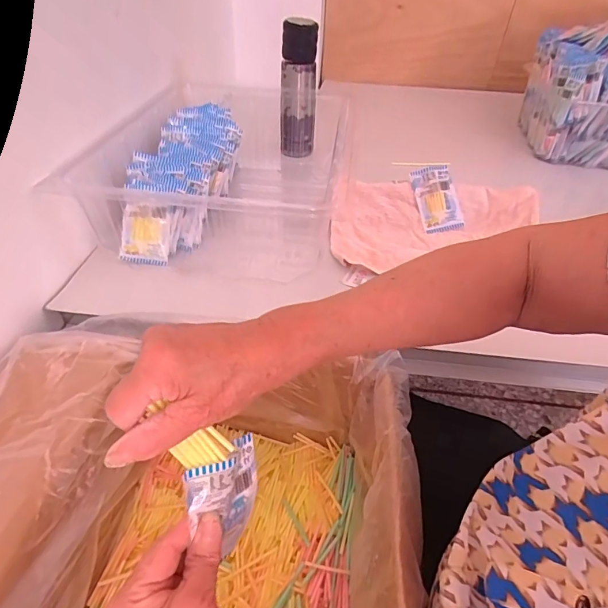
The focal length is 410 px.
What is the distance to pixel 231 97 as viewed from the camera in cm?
75.9

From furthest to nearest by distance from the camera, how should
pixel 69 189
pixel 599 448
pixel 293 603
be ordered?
pixel 69 189 → pixel 293 603 → pixel 599 448

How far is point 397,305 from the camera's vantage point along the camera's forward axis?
290mm

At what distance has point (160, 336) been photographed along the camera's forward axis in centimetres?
24.7

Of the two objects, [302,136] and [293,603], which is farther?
[302,136]

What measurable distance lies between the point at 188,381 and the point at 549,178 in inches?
36.94

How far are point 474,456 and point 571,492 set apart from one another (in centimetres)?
33.2

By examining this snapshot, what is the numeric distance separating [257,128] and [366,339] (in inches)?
25.14

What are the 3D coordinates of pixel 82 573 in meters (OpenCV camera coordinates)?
(-0.177, 0.215, 0.326)

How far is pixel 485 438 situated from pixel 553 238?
360mm

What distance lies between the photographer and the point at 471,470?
55.7 cm

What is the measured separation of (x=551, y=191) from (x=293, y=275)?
698 millimetres

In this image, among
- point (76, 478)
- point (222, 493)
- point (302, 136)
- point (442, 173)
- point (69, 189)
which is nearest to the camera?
point (222, 493)

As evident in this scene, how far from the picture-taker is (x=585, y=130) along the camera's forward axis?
0.81 m

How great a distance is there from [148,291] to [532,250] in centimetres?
44.7

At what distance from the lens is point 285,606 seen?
1.312ft

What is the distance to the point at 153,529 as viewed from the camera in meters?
0.45

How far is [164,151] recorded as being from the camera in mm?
647

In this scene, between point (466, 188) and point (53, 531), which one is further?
point (466, 188)

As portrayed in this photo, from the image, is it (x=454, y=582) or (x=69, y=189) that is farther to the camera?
(x=69, y=189)

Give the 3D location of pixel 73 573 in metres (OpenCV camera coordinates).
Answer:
(-0.180, 0.211, 0.320)

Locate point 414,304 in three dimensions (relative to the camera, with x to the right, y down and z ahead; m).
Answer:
(0.079, 0.000, 0.290)

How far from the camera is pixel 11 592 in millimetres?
257
